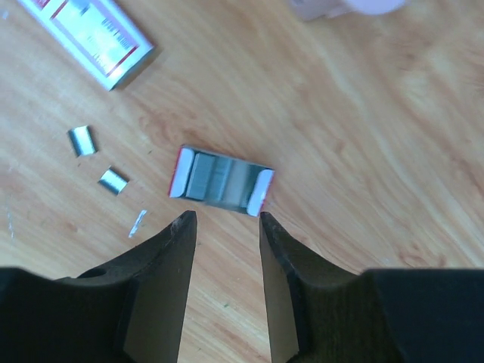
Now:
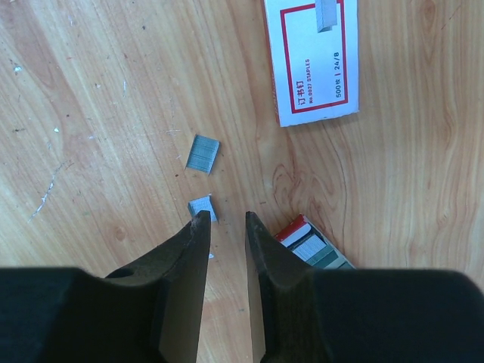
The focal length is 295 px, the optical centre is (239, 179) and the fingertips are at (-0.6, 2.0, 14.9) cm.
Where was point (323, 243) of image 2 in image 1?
[213, 157]
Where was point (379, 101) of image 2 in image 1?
[174, 31]
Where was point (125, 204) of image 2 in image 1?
[61, 204]
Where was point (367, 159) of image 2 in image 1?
[200, 77]
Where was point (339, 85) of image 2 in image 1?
[122, 40]
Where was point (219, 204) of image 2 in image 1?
[121, 170]
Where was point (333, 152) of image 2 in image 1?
[171, 86]
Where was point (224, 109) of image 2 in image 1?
[76, 102]
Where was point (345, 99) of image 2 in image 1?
[136, 44]
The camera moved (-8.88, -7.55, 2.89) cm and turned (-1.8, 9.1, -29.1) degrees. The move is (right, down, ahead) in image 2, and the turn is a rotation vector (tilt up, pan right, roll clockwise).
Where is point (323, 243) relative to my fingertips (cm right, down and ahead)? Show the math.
In image 1: (213, 157)
Lens distortion: small
Without the rotation = (213, 157) rotated by (1.8, -9.1, 29.1) degrees = (183, 125)
Shift in x = 183 - 323 = -140 px
Pixels from centre = 183 - 239 = -56 px
Depth = (focal length * move right - pixels from centre * move ahead) / shift = (295 * (-8.88) - (-56) * 2.89) / (-140) = (-2619.6 - (-161.84)) / (-140) = -2457.76 / (-140) = 17.6 cm
Right of the camera = (x - centre x) * depth / focal length = (323 - 239) * 17.6 / 295 = 5.0 cm
Down from the camera = (y - centre y) * depth / focal length = (243 - 179) * 17.6 / 295 = 3.8 cm
Offset = (right, down, depth) - fingertips = (5.0, 3.8, 17.6) - (-0.6, 2.0, 14.9) = (5.6, 1.8, 2.7) cm
Between the fingers? no
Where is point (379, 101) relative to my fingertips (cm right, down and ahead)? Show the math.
In image 1: (174, 31)
Lens distortion: small
Without the rotation = (174, 31) rotated by (1.8, -9.1, 29.1) degrees = (211, -10)
Shift in x = 211 - 379 = -168 px
Pixels from centre = 211 - 239 = -28 px
Depth = (focal length * move right - pixels from centre * move ahead) / shift = (295 * (-8.88) - (-28) * 2.89) / (-168) = (-2619.6 - (-80.92)) / (-168) = -2538.68 / (-168) = 15.1 cm
Right of the camera = (x - centre x) * depth / focal length = (379 - 239) * 15.1 / 295 = 7.2 cm
Down from the camera = (y - centre y) * depth / focal length = (101 - 179) * 15.1 / 295 = -4.0 cm
Offset = (right, down, depth) - fingertips = (7.2, -4.0, 15.1) - (-0.6, 2.0, 14.9) = (7.8, -6.0, 0.2) cm
Between the fingers? no
